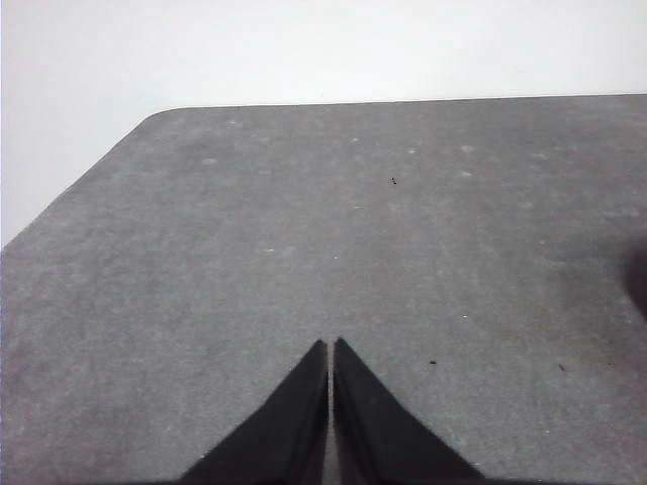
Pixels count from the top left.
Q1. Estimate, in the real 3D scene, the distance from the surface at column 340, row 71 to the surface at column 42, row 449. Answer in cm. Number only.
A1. 59.0

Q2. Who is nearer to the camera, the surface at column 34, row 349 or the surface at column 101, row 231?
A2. surface at column 34, row 349

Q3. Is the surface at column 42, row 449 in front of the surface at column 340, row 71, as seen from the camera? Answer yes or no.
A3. yes

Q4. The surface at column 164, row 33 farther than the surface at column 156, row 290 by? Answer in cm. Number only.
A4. 30.9

